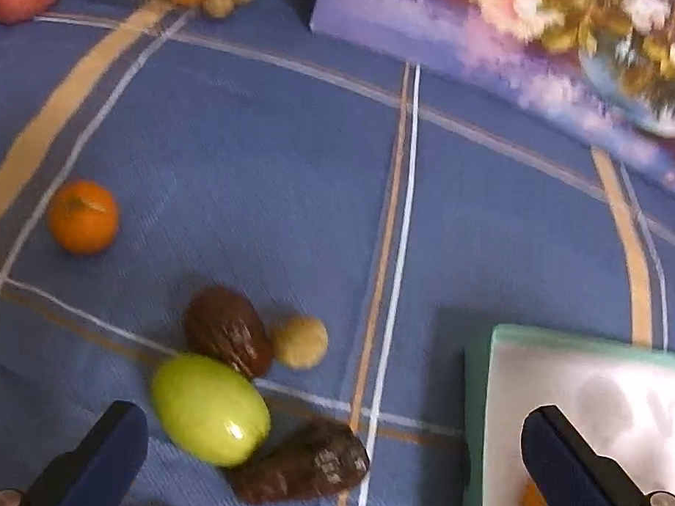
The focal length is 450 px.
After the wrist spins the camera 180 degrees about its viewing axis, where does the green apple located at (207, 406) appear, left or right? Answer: Right.
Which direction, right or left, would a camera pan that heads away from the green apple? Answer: Right.
